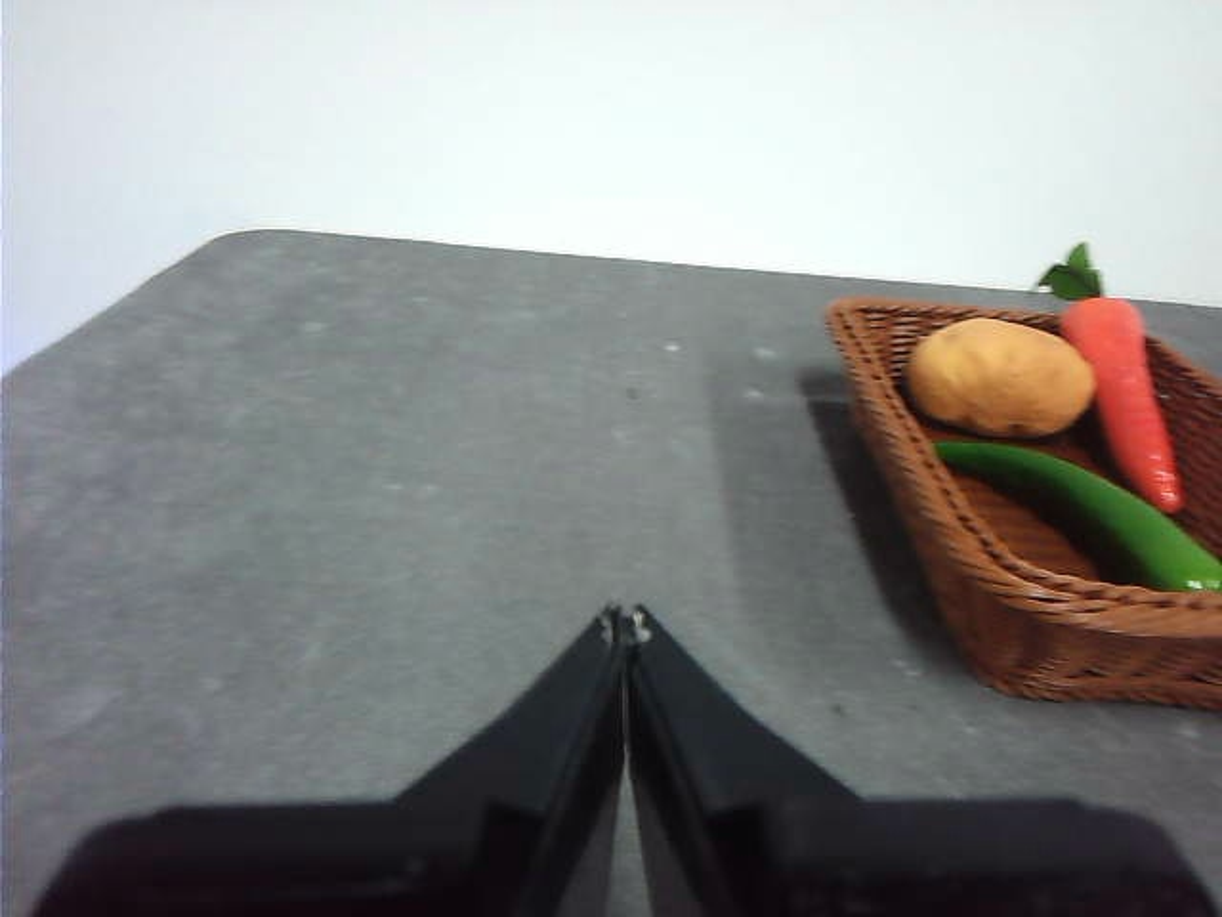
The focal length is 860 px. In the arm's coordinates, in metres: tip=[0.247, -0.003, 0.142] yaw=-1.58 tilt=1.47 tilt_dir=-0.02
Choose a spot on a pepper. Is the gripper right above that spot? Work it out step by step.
Pepper: pixel (1089, 505)
Going straight down, the gripper lands: below the image
Gap right in the image: about 0.208 m
Gap up in the image: about 0.231 m
Image right, in the arm's axes = (cos(yaw), sin(yaw)) = (cos(-1.58), sin(-1.58)) = (-0.009, -1.000)
Image up, in the arm's axes = (-sin(yaw), cos(yaw)) = (1.000, -0.009)
Move = gap right * image right + gap up * image up = 0.208 * (-0.009, -1.000) + 0.231 * (1.000, -0.009) = (0.229, -0.210) m
New position = tip + move = (0.247, -0.003) + (0.229, -0.210) = (0.476, -0.213) m
Length of the move = sqrt(0.229^2 + (-0.210)^2) = 0.311 m
Lined up (within 0.02 m)? 0.311 >= 0.02, so no
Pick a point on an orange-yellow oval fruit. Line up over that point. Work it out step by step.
Orange-yellow oval fruit: pixel (997, 375)
Going straight down, the gripper lands: below the image
Gap right in the image: about 0.199 m
Gap up in the image: about 0.328 m
Image right, in the arm's axes = (cos(yaw), sin(yaw)) = (cos(-1.58), sin(-1.58)) = (-0.009, -1.000)
Image up, in the arm's axes = (-sin(yaw), cos(yaw)) = (1.000, -0.009)
Move = gap right * image right + gap up * image up = 0.199 * (-0.009, -1.000) + 0.328 * (1.000, -0.009) = (0.326, -0.202) m
New position = tip + move = (0.247, -0.003) + (0.326, -0.202) = (0.573, -0.205) m
Length of the move = sqrt(0.326^2 + (-0.202)^2) = 0.384 m
Lined up before the move (within 0.02 m)? 0.384 >= 0.02, so no
